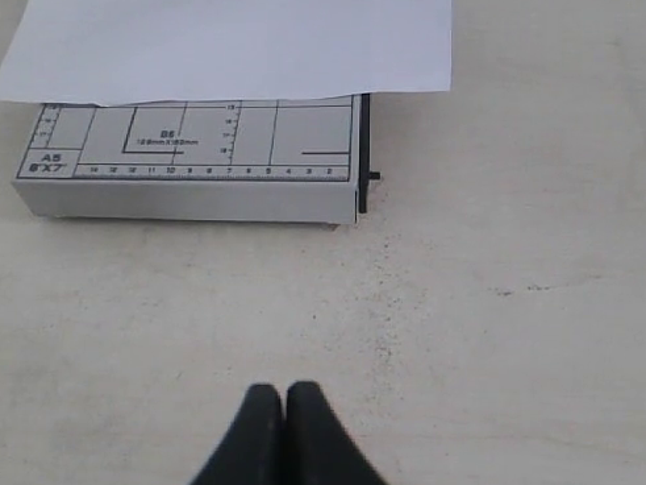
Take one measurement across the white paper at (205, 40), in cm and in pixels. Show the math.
True size ≈ 25.8 cm
Edge pixels: (8, 52), (451, 27)
Size in the image = sqrt((451 - 8)^2 + (52 - 27)^2) = 444 px
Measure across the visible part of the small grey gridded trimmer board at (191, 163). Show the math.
True size ≈ 6.3 cm
Edge pixels: (191, 102), (191, 219)
Size in the image = 219 - 102 = 117 px
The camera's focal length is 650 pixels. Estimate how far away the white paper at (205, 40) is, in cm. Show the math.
Distance = focal length * true size / size in the image = 650 * 25.8 / 444 = 37.8 cm
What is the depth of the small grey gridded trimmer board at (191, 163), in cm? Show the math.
Distance = focal length * true size / size in the image = 650 * 6.3 / 117 = 35.0 cm
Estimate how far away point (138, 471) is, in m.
0.29
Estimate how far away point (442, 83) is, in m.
0.34
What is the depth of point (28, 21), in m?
0.40
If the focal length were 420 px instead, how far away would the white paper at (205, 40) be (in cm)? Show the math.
Distance = focal length * true size / size in the image = 420 * 25.8 / 444 = 24.4 cm
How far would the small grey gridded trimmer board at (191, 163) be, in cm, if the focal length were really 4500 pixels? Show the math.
Distance = focal length * true size / size in the image = 4500 * 6.3 / 117 = 242.3 cm
